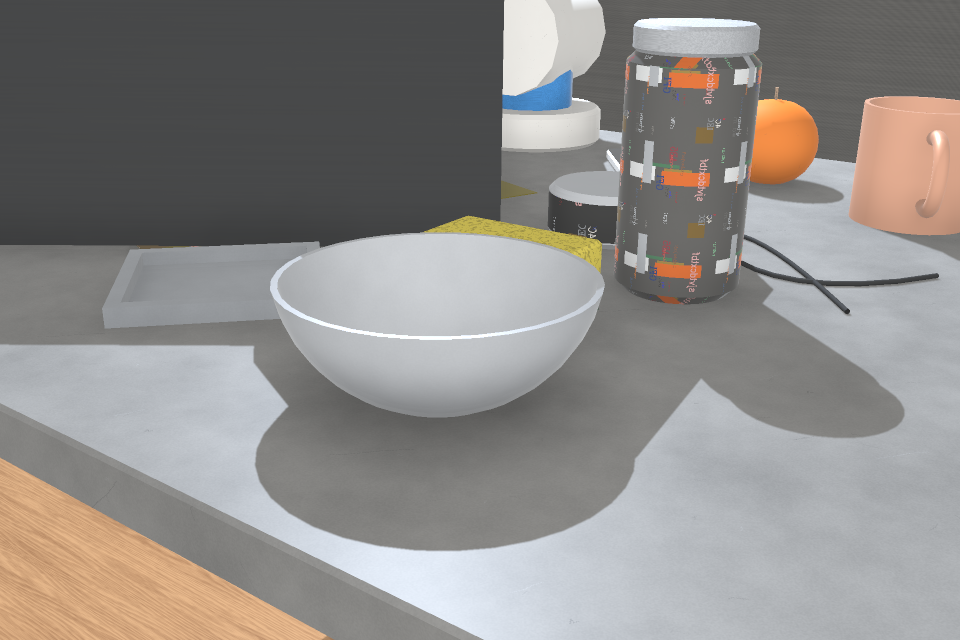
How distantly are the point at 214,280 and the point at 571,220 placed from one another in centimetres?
23.1

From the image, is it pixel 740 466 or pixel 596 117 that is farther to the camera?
pixel 596 117

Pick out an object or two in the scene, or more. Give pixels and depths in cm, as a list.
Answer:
- tray (198,282): 57.6 cm

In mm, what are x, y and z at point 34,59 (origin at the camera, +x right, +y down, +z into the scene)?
(-270, -158, 609)

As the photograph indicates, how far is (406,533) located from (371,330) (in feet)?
0.52

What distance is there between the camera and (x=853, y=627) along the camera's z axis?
0.974ft

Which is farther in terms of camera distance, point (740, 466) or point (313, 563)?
point (740, 466)

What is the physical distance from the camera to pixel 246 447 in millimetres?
398

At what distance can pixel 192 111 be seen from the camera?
0.62 meters

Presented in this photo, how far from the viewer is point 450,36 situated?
0.61 metres

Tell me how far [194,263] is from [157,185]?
0.07 metres

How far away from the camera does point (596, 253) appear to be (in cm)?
53.0

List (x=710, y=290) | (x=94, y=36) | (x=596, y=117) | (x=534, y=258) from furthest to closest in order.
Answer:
(x=596, y=117) → (x=94, y=36) → (x=710, y=290) → (x=534, y=258)

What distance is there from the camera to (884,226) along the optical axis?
70.4 centimetres

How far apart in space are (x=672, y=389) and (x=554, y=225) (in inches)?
9.54

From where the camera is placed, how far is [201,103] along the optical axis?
61.9cm

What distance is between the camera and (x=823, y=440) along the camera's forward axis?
408 mm

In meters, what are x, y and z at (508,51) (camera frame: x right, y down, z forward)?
(0.026, -0.249, 0.931)
